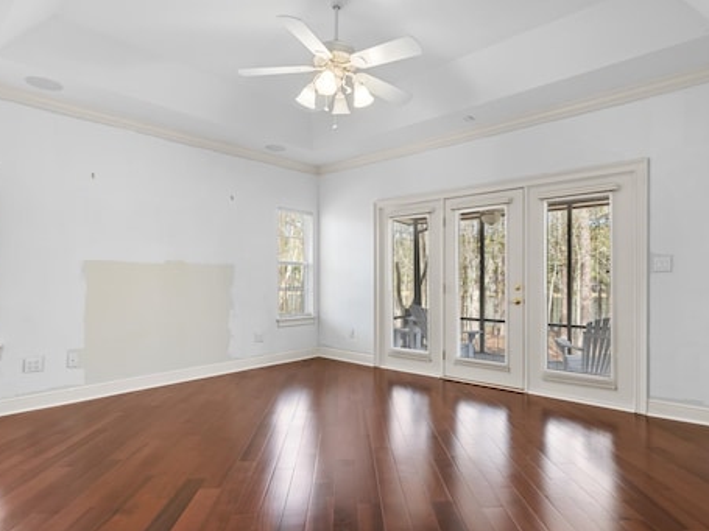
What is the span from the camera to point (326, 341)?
6550 mm

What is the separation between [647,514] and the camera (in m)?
2.11

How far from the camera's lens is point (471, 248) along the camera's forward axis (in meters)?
5.07

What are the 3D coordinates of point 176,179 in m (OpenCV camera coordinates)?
(-1.97, -0.95, 5.23)

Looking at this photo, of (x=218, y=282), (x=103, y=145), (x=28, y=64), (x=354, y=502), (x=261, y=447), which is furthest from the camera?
(x=218, y=282)

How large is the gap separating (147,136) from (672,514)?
5.38 metres

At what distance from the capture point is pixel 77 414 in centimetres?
395

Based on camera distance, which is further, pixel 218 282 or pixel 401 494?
pixel 218 282

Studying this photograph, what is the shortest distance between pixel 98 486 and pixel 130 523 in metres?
0.55

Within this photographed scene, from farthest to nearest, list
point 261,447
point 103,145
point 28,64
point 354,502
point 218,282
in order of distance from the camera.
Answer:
point 218,282
point 103,145
point 28,64
point 261,447
point 354,502

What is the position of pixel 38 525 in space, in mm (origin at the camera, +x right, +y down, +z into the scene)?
(-1456, 1204, 2139)

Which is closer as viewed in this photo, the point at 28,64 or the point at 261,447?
the point at 261,447

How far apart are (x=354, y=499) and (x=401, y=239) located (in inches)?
150

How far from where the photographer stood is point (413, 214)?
219 inches

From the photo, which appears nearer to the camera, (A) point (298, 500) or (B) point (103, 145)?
(A) point (298, 500)

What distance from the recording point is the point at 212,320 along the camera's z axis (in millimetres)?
5489

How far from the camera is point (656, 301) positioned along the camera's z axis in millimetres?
3700

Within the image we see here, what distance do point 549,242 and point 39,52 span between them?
15.2ft

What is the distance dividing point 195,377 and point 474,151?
4.05 meters

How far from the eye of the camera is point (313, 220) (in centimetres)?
668

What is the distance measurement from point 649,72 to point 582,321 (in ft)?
7.13

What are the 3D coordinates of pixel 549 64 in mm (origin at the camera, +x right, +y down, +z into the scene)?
(1629, -1670, 3783)

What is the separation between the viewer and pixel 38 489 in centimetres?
253
